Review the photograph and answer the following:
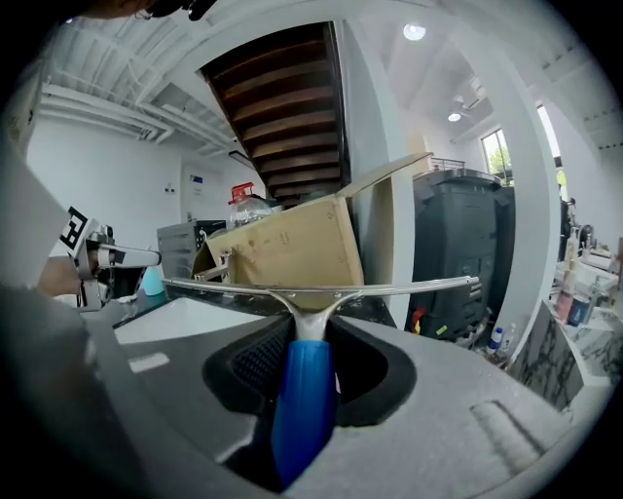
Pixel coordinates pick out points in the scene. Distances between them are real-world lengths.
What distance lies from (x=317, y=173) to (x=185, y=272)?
6.445 feet

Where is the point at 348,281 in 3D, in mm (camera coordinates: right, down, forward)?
(102, 98, 405)

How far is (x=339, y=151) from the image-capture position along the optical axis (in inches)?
63.60

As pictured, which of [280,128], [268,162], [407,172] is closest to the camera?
[407,172]

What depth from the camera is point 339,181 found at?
84.25 inches

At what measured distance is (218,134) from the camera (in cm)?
166.9

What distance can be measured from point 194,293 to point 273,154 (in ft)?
6.08

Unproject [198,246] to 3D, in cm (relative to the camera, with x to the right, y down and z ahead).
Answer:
(-61.7, -0.4, 67.9)

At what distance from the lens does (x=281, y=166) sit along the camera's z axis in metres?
1.87

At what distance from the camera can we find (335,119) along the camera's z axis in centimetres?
126.8

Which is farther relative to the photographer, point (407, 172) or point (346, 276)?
point (407, 172)

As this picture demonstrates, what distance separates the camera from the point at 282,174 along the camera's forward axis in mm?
2100

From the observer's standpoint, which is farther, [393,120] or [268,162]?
[268,162]

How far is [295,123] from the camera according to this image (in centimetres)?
133.9

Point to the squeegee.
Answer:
[304,410]

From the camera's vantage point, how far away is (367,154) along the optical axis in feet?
2.88

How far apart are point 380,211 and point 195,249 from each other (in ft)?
3.33

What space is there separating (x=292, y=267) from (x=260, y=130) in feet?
5.99
